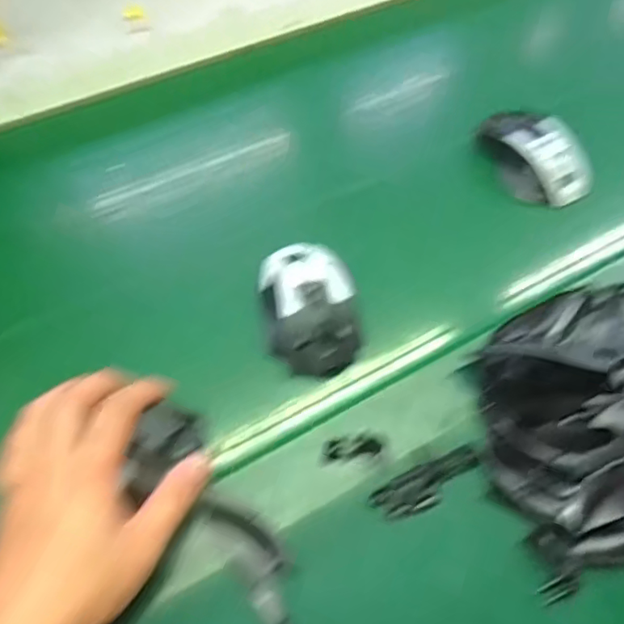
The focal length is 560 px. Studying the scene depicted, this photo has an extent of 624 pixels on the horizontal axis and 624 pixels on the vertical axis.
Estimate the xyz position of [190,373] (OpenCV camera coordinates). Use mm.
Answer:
(-134, 68, 614)

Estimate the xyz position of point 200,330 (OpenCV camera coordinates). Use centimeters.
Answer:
(-12.2, 2.0, 61.1)

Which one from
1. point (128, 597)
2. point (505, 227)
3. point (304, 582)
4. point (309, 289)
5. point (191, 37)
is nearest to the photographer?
point (128, 597)

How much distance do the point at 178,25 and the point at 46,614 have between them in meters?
0.571

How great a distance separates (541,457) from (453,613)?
11.6 cm

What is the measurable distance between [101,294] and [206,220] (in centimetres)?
15.0

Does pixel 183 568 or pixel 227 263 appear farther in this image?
pixel 227 263

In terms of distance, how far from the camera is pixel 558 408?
0.402m

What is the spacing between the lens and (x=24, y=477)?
0.335 metres

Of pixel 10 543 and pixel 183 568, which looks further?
pixel 183 568

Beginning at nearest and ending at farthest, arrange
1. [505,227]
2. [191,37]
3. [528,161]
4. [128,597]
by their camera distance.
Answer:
[128,597], [528,161], [191,37], [505,227]

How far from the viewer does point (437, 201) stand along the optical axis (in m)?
0.799

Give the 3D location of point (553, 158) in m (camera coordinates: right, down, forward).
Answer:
(0.218, -0.138, 0.504)

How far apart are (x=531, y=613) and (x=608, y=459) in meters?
0.110

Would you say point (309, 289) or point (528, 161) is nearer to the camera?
point (309, 289)

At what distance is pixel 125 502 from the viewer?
0.328 meters

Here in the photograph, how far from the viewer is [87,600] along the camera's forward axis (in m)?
0.293

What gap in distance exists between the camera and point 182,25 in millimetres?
612

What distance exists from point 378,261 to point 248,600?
0.512 meters

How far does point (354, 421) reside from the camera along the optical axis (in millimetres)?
397

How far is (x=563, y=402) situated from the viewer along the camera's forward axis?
404 mm

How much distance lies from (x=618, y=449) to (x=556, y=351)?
0.077 m

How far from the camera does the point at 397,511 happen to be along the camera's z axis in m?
0.367
